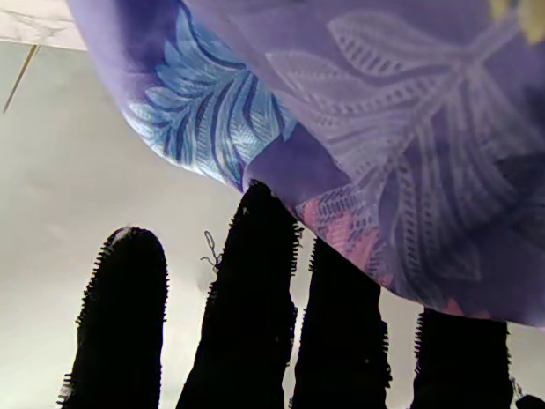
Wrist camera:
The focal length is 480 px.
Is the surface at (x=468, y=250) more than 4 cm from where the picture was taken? Yes
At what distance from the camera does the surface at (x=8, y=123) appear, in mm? 562
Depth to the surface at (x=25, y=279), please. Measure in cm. 56.7
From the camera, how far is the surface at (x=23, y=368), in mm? 579
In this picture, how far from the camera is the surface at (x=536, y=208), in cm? 7.3
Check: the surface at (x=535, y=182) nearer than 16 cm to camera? Yes
